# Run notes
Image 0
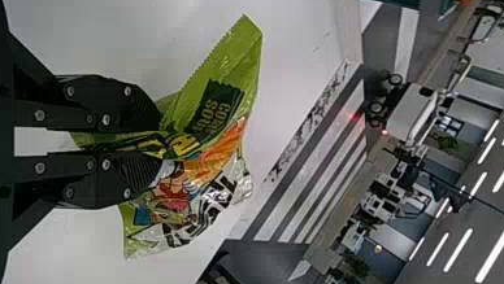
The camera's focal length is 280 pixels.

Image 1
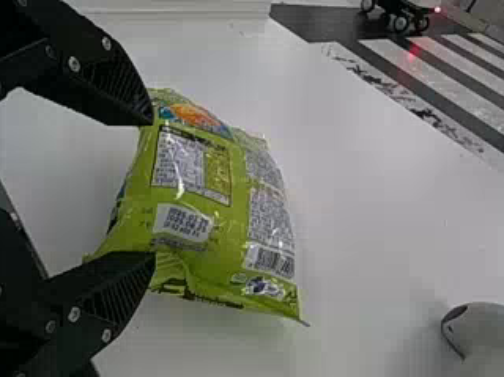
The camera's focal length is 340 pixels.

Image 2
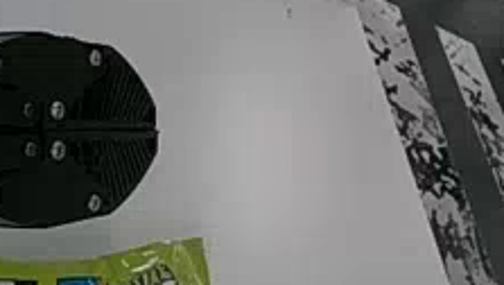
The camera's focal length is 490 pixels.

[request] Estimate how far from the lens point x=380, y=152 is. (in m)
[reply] 0.57m.
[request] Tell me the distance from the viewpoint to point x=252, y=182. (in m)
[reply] 0.44m.
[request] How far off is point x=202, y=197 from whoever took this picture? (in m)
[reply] 0.41m.
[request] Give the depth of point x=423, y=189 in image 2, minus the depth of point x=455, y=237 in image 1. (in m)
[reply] 1.53m.
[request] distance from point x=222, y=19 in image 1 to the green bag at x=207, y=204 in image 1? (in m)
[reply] 0.59m.
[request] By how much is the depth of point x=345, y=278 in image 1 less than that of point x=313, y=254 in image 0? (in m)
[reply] 5.82m.
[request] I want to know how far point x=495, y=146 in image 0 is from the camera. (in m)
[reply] 9.59m.
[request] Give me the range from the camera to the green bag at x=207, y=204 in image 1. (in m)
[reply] 0.23m.
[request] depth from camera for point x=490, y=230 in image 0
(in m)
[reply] 5.78m.
